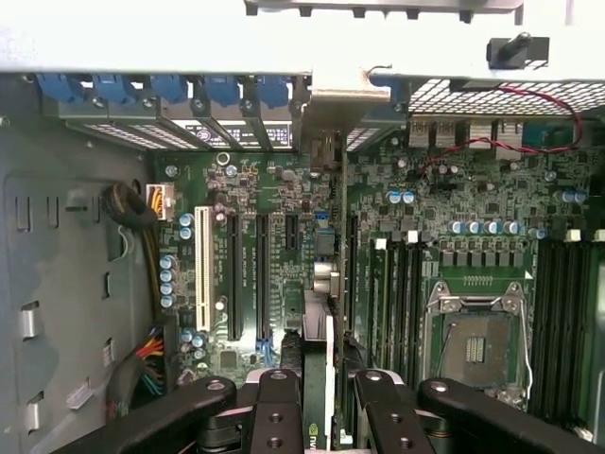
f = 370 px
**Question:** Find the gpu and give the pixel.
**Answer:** (320, 317)

